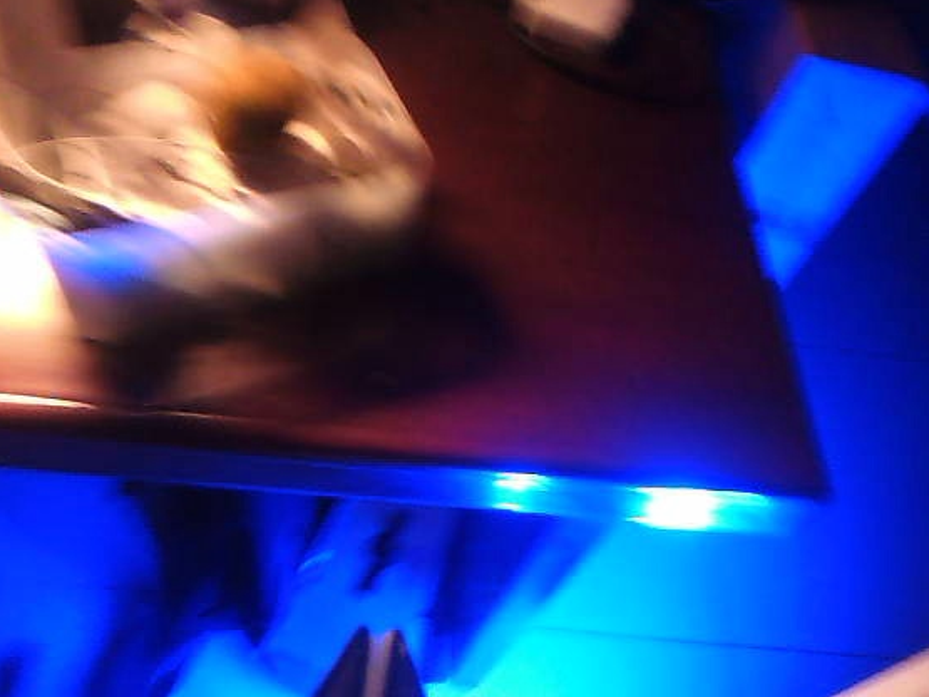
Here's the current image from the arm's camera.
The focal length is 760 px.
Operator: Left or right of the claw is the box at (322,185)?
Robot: left
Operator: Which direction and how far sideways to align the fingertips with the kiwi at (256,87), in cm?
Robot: left by 11 centimetres
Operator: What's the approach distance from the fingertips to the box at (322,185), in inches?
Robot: 14 inches
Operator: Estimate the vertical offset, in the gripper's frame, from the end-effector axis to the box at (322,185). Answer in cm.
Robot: down by 5 centimetres
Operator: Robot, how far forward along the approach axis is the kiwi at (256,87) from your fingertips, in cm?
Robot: 38 centimetres
